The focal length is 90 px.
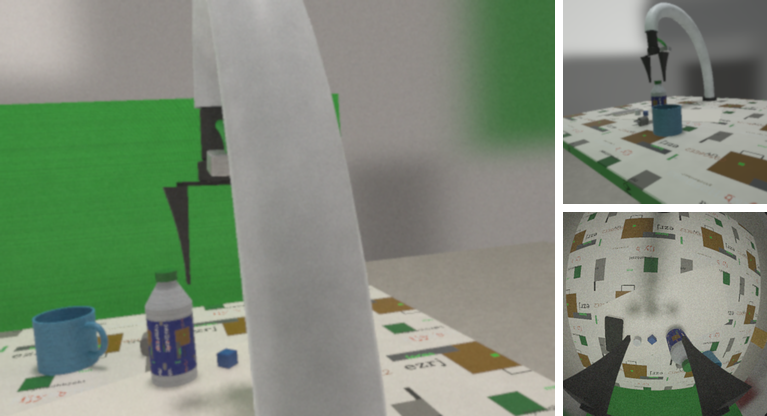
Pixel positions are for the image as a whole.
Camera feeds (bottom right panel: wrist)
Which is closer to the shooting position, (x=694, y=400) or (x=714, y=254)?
(x=714, y=254)

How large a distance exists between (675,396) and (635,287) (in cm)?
71.4

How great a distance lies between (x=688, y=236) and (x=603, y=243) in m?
0.298

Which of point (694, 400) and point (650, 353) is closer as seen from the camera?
point (650, 353)

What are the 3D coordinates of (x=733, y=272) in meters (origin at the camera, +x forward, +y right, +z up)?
(0.287, 0.287, 0.166)

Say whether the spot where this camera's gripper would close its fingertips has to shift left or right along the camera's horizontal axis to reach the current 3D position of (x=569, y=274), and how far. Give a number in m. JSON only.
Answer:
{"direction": "left", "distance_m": 0.361}

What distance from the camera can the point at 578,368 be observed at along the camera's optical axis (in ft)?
4.035

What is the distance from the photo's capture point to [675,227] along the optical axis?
223 millimetres

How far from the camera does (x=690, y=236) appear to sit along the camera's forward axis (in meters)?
0.237

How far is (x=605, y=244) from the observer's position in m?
0.206

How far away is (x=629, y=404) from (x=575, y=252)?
0.859 meters

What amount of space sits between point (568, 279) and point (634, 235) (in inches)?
12.21

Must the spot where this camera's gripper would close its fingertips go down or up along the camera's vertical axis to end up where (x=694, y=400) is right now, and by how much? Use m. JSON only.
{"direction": "down", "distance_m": 0.557}

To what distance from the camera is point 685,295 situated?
28.2 cm

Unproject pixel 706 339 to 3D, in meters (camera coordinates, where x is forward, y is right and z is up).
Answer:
(0.336, 0.168, -0.101)

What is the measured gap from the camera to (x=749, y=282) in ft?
1.014

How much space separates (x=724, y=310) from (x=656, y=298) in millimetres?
268

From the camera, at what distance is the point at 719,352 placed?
0.369m

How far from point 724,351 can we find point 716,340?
0.112 meters

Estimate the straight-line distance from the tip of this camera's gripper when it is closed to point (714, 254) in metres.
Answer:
0.348

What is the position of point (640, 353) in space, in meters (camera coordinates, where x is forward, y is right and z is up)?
(0.311, -0.088, -0.144)

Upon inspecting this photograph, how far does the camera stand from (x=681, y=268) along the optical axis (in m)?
0.262

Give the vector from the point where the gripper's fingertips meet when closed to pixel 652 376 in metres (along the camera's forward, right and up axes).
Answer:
(0.203, -0.035, -0.242)

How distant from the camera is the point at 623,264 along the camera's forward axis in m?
0.236
